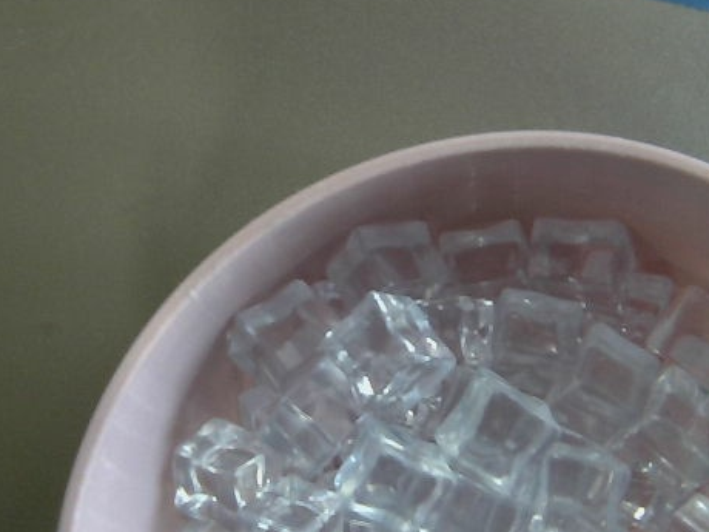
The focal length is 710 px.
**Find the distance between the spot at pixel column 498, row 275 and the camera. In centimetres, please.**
It's about 19.8 centimetres away.

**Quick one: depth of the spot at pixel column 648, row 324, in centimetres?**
Close to 19.4 centimetres.

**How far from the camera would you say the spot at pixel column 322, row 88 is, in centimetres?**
Somewhere near 24.1 centimetres.

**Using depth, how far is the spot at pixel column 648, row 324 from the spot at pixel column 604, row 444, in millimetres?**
My estimate is 35 millimetres.

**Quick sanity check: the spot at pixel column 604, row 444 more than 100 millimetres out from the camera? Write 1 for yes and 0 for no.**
1

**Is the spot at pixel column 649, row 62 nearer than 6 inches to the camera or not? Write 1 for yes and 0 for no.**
0

